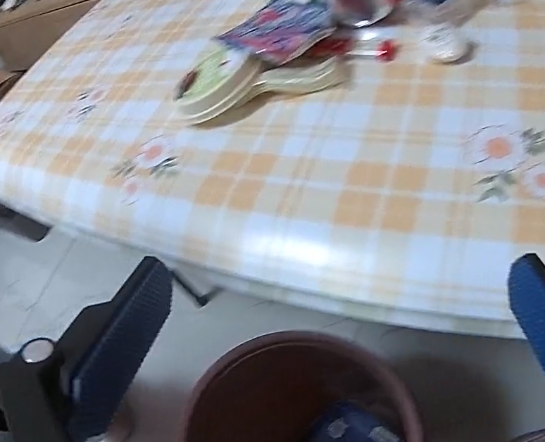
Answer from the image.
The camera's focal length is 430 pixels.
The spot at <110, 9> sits twenty-six inches from the camera.
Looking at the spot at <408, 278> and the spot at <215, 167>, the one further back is the spot at <215, 167>.
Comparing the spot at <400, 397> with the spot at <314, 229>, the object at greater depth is the spot at <400, 397>.
